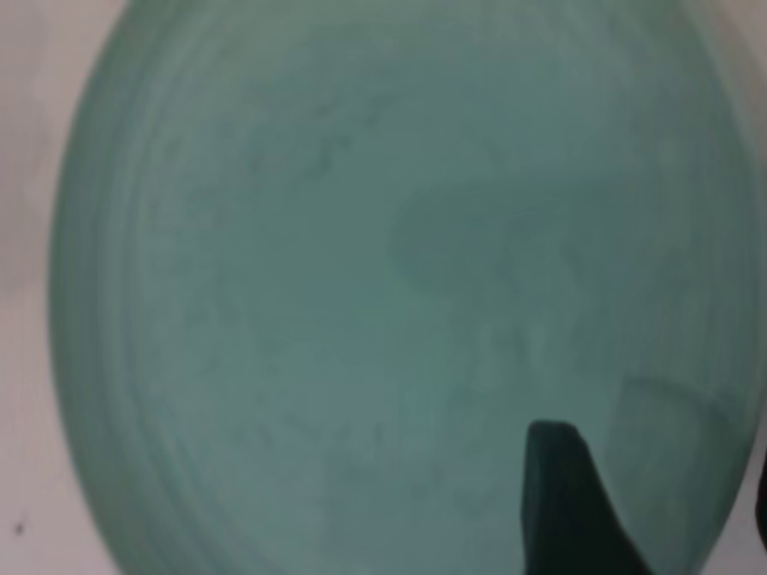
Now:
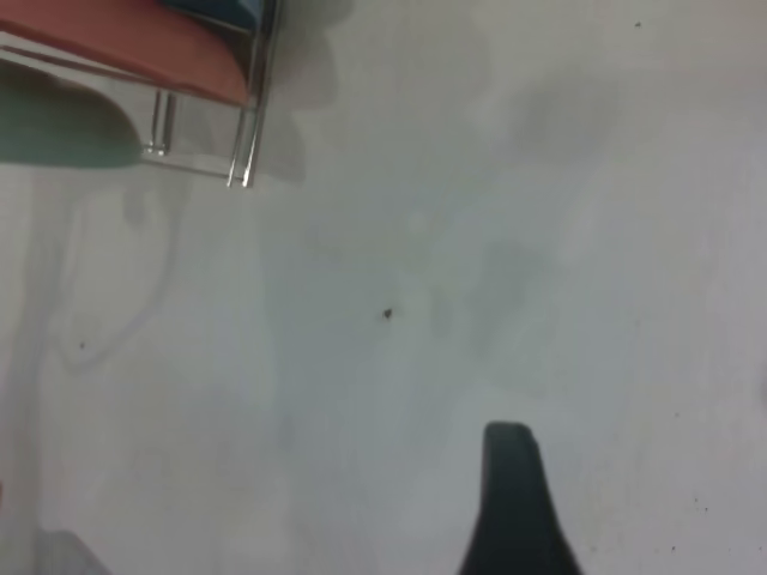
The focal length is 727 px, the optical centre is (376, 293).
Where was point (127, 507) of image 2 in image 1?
out of view
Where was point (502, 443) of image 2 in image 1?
on the gripper
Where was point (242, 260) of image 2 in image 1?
out of view
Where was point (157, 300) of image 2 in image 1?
out of view
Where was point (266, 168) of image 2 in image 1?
out of view
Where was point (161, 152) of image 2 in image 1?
out of view
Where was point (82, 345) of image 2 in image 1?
out of view
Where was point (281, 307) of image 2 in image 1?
out of view
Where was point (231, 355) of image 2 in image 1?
out of view
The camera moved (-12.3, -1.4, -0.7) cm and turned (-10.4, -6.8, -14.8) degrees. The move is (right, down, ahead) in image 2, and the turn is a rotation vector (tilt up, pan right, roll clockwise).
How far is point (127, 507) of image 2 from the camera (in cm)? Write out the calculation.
Match in image 1: out of view, so can't triangulate
Depth by eye ~ 46.3 cm
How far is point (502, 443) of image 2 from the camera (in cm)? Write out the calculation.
Match in image 1: it moves with the camera, so can't triangulate
Depth by eye ~ 11.4 cm
